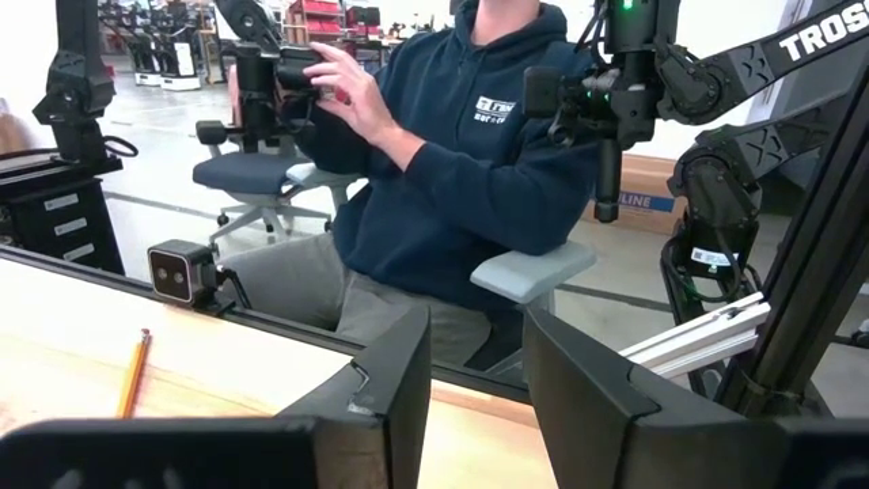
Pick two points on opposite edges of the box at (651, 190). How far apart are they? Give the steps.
True size ~ 35.0 cm
Edge pixels: (644, 230), (658, 159)
Size in pixels = sqrt((658 - 644)**2 + (230 - 159)**2) = 72 px
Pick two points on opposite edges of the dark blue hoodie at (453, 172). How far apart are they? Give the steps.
True size ~ 38.9 cm
Edge pixels: (421, 35), (486, 310)
Size in pixels = sqrt((486 - 421)**2 + (310 - 35)**2) = 283 px
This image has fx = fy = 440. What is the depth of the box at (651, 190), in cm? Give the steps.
Distance = focal length * true size / size in pixels = 440 * 35.0 / 72 = 213.9 cm
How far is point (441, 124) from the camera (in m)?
0.570
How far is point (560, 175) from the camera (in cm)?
50.9
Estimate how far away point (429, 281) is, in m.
0.587
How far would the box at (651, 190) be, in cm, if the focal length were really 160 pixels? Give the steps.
Distance = focal length * true size / size in pixels = 160 * 35.0 / 72 = 77.8 cm
